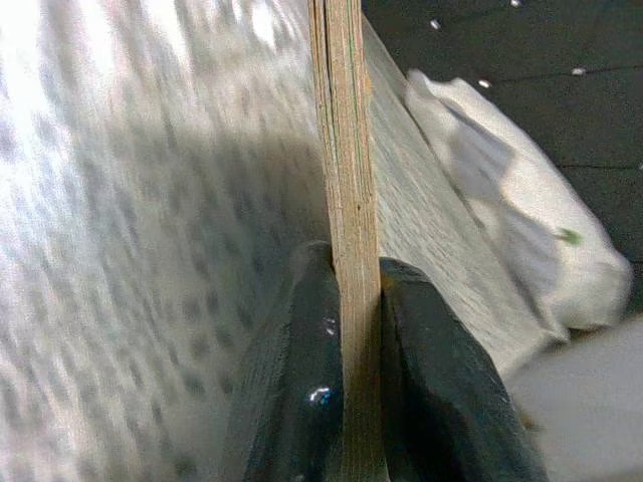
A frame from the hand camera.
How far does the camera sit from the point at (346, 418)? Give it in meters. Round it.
0.08 meters
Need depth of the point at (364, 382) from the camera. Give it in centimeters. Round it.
8 centimeters
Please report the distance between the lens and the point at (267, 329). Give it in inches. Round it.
3 inches
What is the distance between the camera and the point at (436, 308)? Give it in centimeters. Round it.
7 centimeters
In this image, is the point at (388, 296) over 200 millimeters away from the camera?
No
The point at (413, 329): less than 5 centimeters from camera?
No
